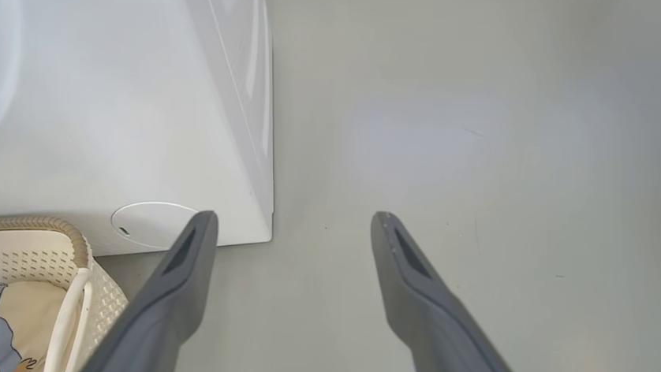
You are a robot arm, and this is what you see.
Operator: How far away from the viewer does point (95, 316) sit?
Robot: Estimated at 31.2 cm.
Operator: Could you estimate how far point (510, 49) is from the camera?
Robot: Approximately 62.6 cm.
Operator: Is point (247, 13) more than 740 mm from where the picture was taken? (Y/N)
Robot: N
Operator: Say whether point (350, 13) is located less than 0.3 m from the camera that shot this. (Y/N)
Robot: N
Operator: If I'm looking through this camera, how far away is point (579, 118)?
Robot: The camera is 53.7 cm from point (579, 118).
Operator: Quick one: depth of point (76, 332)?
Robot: Its depth is about 28.8 cm.
